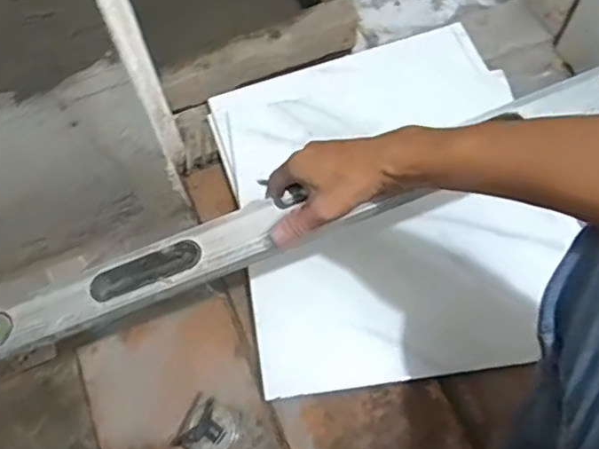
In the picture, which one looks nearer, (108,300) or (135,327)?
(108,300)

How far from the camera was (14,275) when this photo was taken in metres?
0.748

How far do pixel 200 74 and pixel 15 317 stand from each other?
1.363ft

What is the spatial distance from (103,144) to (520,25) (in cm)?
62.4

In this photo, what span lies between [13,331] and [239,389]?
27.8cm

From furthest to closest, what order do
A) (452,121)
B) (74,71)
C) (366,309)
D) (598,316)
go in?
(452,121) > (366,309) > (74,71) > (598,316)

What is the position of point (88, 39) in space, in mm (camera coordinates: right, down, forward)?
(-183, -160, 486)

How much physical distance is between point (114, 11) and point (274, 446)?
50.0cm

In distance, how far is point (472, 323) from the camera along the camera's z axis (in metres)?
0.735

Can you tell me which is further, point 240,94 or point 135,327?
point 240,94

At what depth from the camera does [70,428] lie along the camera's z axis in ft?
2.341

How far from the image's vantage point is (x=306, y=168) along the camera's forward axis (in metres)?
0.522

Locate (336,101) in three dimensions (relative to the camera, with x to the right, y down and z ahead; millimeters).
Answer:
(50, -169, 801)

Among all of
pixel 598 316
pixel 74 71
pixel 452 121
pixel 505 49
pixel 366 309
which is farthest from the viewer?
pixel 505 49

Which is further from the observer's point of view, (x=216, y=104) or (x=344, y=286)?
(x=216, y=104)

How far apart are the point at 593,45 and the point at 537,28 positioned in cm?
8.3

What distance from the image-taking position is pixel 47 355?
742mm

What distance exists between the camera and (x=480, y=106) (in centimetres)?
78.7

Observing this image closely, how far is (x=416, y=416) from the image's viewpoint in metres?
0.690

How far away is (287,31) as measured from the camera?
80.4cm

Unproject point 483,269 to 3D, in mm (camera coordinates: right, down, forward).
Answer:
(219, 53, 727)

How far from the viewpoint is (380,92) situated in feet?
2.622
